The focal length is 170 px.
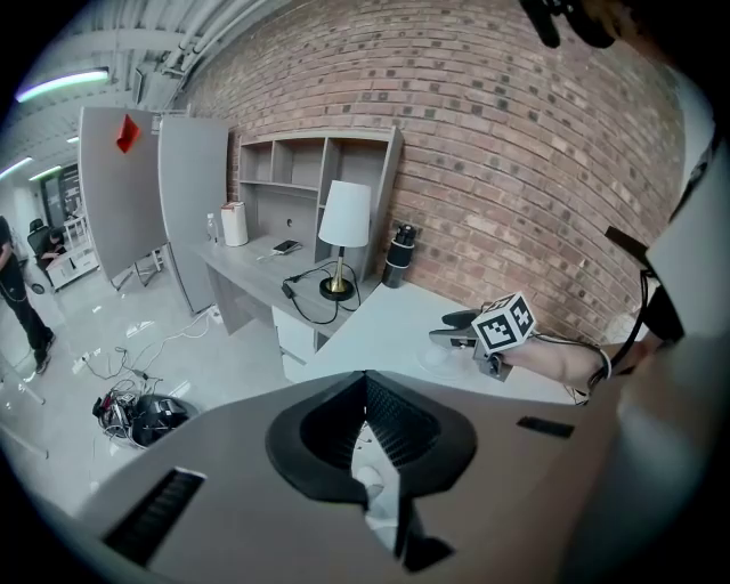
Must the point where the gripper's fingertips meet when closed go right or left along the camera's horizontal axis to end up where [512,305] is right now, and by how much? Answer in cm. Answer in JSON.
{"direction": "right", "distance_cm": 22.3}

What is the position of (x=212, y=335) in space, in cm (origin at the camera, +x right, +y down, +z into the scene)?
(-117.5, 35.9, 106.3)

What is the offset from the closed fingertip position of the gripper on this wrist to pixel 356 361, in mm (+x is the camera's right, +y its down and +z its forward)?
(-27, 121, 292)

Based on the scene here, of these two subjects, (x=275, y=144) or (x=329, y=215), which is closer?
(x=329, y=215)

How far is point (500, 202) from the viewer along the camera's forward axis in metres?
0.50

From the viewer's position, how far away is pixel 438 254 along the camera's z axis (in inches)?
27.05

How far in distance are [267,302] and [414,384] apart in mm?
592

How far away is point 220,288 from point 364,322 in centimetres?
101.8

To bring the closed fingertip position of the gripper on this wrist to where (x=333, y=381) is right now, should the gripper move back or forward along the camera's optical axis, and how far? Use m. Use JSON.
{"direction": "back", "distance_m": 0.021}

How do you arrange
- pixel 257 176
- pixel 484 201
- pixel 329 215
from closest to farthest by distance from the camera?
1. pixel 329 215
2. pixel 484 201
3. pixel 257 176

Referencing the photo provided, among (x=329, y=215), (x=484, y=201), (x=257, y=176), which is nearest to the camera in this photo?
(x=329, y=215)

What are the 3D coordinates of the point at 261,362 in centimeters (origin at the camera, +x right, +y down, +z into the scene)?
(-69.1, 49.0, 101.6)

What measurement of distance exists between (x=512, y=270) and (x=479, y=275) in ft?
0.46

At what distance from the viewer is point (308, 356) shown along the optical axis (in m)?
0.67

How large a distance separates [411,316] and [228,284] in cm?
114.2

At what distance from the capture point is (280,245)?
0.85m

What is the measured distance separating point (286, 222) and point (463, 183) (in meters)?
0.93

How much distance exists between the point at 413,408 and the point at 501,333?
256mm

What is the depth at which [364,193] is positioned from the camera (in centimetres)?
45.2

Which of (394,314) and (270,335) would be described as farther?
(270,335)

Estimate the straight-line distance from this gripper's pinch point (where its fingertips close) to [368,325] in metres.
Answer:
0.41

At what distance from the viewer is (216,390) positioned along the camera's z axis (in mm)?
767

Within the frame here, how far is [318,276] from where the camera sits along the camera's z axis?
716mm

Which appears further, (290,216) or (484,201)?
(290,216)

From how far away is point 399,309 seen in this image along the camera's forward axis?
61.0 cm

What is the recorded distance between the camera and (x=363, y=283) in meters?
0.74

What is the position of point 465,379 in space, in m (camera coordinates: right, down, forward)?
(0.282, 0.249, 0.406)
